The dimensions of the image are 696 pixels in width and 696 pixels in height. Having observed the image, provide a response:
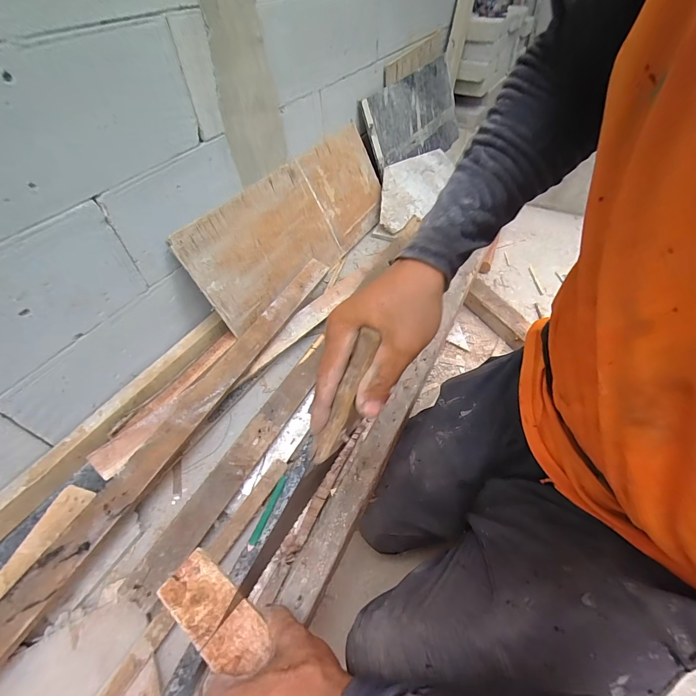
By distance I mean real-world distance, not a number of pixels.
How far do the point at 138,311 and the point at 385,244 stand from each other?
80.0 cm

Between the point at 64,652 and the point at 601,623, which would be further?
the point at 64,652

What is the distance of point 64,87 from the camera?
1.721ft

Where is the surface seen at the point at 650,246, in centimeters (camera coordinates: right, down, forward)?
(14.5, -4.9, 16.5)

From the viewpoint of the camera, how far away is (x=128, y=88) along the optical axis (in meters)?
0.594

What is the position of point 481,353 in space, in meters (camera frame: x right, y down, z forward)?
(0.347, 0.013, 0.894)

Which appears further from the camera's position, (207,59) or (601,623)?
(207,59)

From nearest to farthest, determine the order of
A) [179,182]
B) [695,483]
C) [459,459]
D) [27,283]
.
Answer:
1. [695,483]
2. [459,459]
3. [27,283]
4. [179,182]

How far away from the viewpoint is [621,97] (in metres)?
0.169

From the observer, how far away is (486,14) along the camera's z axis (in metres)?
1.563

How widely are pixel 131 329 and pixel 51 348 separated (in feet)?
0.466

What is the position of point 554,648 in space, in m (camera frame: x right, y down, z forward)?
(0.165, 0.240, 0.276)

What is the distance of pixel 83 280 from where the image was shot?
621 millimetres

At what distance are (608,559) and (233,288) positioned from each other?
0.816 meters

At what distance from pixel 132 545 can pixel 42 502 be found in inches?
8.11

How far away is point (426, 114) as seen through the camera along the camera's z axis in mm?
1408

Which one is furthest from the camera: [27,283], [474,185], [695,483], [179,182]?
[179,182]

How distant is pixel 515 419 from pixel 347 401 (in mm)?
274

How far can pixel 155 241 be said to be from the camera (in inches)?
28.42

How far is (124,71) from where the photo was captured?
579 millimetres

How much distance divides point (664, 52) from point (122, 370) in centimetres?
88.3

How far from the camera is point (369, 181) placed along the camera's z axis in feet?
4.032
